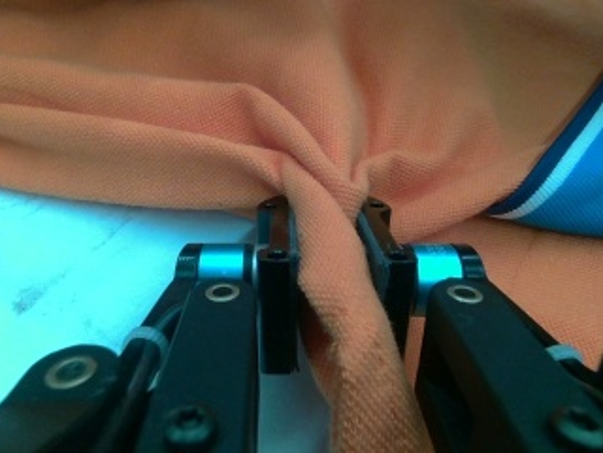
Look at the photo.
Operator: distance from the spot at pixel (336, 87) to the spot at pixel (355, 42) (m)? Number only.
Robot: 0.042
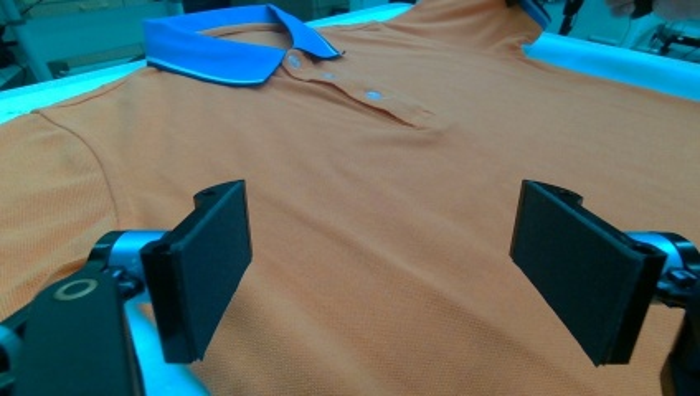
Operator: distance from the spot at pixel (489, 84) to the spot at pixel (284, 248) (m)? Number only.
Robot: 0.259
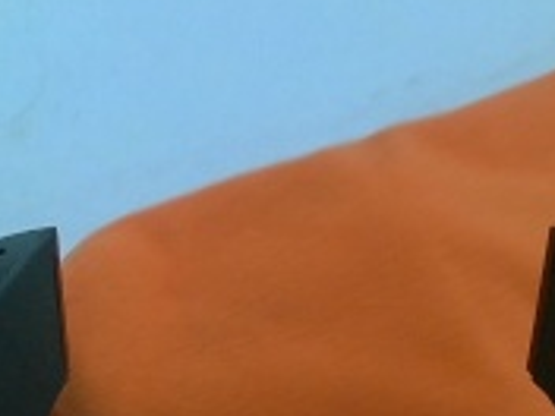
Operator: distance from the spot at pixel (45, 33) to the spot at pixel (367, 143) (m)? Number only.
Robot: 0.104
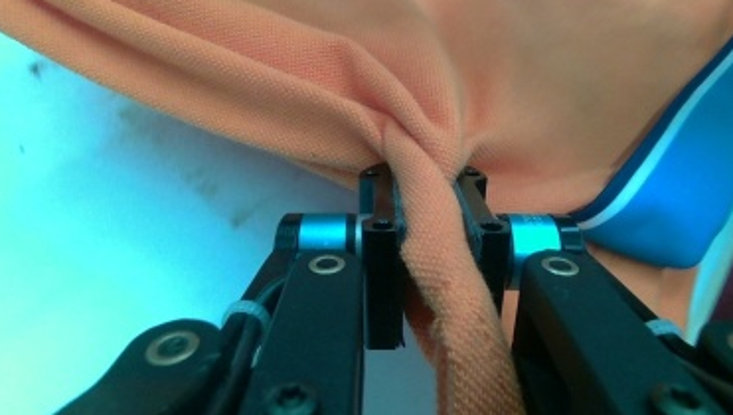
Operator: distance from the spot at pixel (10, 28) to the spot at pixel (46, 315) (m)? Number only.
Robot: 0.086
